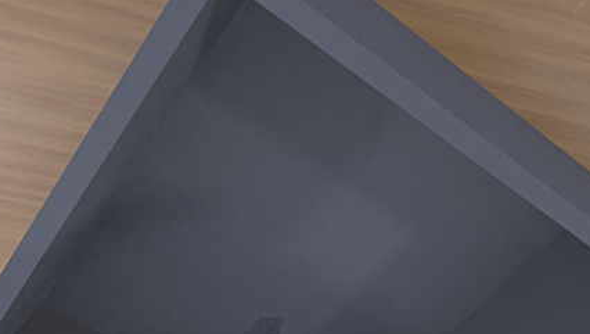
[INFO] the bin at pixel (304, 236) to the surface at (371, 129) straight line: 5.5 cm
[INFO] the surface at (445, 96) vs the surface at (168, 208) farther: the surface at (168, 208)
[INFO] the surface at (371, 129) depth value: 18.4 cm
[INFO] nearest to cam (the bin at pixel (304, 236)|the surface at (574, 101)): the surface at (574, 101)
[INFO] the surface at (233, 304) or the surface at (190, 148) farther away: the surface at (233, 304)
